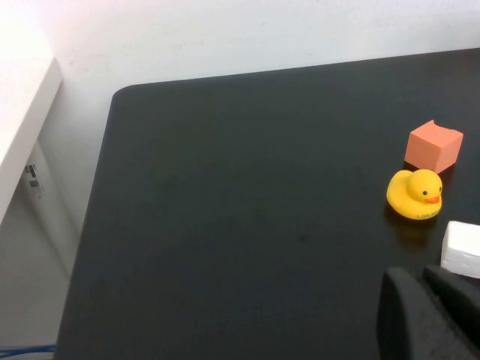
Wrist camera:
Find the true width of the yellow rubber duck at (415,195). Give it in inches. 1.9 in.
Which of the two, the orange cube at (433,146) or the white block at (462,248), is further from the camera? The orange cube.
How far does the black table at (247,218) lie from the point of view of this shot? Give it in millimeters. 444 mm.
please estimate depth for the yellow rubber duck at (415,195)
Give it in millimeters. 417 mm.
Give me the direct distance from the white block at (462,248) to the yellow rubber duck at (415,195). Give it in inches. 2.6 in.
